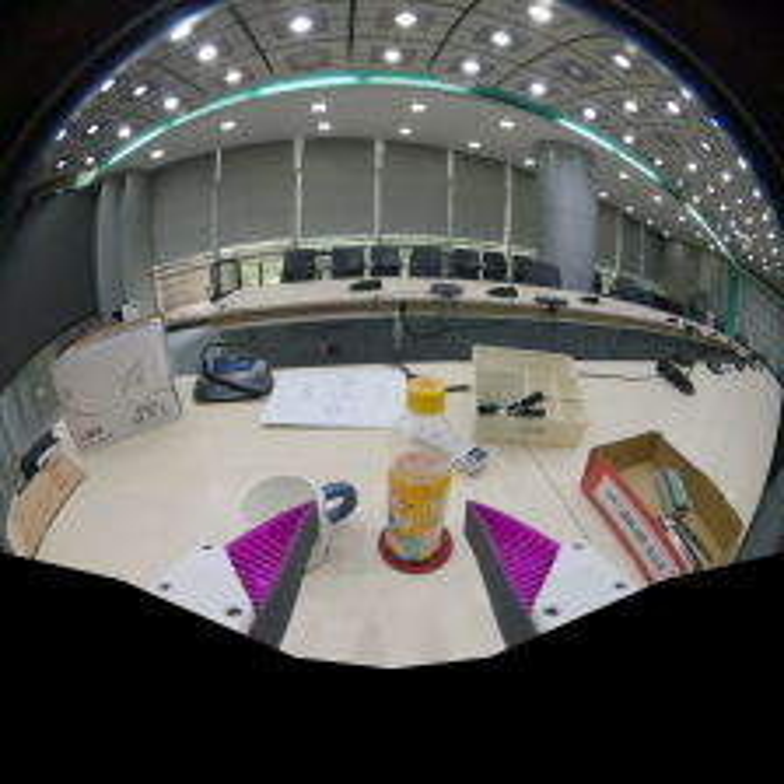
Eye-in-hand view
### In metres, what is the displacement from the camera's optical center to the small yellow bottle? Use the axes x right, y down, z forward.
(0.024, 0.069, 0.246)

